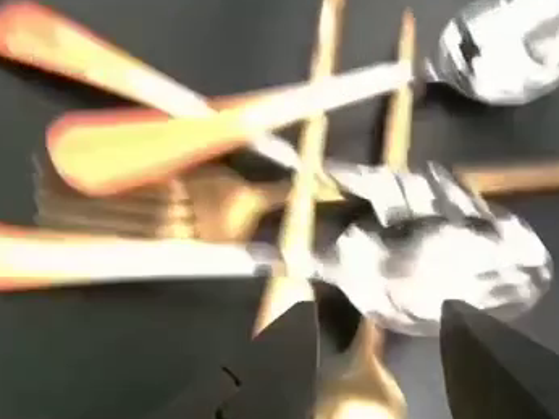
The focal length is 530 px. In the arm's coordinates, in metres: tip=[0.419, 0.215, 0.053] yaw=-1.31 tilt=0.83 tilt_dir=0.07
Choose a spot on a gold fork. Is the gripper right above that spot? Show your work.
Gold fork: pixel (348, 416)
Where the gripper would land: (330, 371)
Error right in the picture ~ 0.005 m
Error up in the picture ~ -0.013 m
Picture right, in the arm's axes = (cos(yaw), sin(yaw)) = (cos(-1.31), sin(-1.31)) = (0.258, -0.966)
Picture up, in the arm's axes = (-sin(yaw), cos(yaw)) = (0.966, 0.258)
Move = error right * picture right + error up * picture up = 0.005 * (0.258, -0.966) + (-0.013) * (0.966, 0.258) = (-0.011, -0.008) m
Target = tip + move = (0.419, 0.215) + (-0.011, -0.008) = (0.408, 0.207) m
Length of the move = sqrt((-0.011)**2 + (-0.008)**2) = 0.014 m
Lined up (within 0.02 m)? 0.014 < 0.02, so yes
